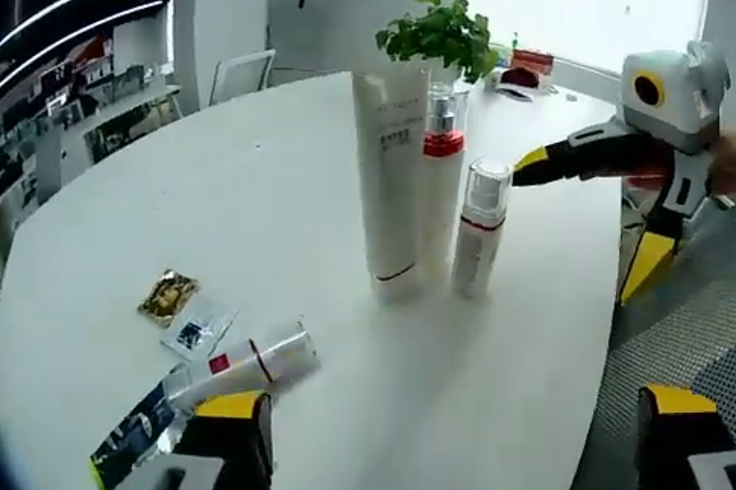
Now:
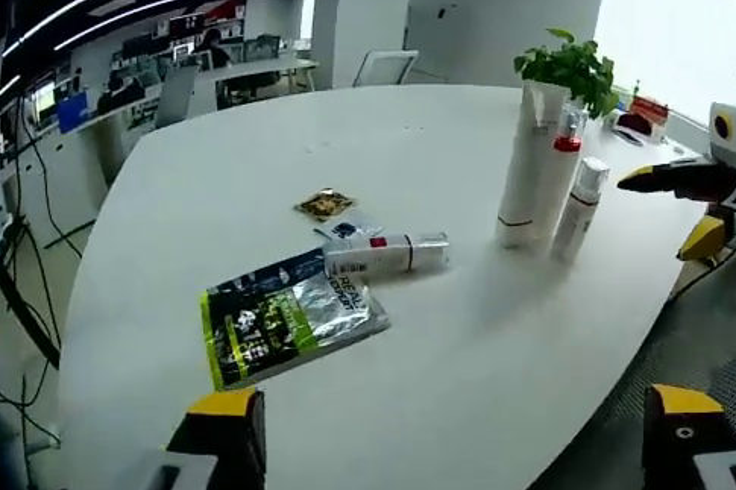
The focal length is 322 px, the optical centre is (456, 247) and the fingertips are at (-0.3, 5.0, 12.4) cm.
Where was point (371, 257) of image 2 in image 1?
[216, 387]
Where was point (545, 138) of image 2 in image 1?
[407, 146]
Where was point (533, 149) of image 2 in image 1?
[389, 169]
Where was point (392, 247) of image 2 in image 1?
[236, 366]
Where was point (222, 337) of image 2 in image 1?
out of view
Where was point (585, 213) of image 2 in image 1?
[487, 240]
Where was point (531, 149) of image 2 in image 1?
[387, 170]
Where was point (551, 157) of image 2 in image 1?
[423, 164]
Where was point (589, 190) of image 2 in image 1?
[489, 209]
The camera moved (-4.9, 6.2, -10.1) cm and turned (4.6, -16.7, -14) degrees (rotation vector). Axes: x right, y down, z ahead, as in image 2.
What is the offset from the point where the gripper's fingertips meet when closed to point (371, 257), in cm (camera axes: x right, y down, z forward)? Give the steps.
Same point in image 1: (216, 387)
Lens distortion: too large to triangulate
Depth by eye ≈ 28.8 cm
Right of the camera ≈ -7.9 cm
Down from the camera ≈ 0.9 cm
From the fingertips = (right, down, depth) - fingertips = (-7.9, 0.9, 28.8) - (-0.3, 5.0, 12.4) = (-7.6, -4.1, 16.4) cm
Is that point where the fingertips would close? no
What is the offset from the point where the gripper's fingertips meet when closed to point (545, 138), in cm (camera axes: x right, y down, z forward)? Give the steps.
Same point in image 1: (407, 146)
Lens distortion: too large to triangulate
Depth by eye ≈ 30.1 cm
Right of the camera ≈ 8.9 cm
Down from the camera ≈ -10.9 cm
From the fingertips = (right, down, depth) - fingertips = (8.9, -10.9, 30.1) - (-0.3, 5.0, 12.4) = (9.2, -15.9, 17.7) cm
Is that point where the fingertips would close? no
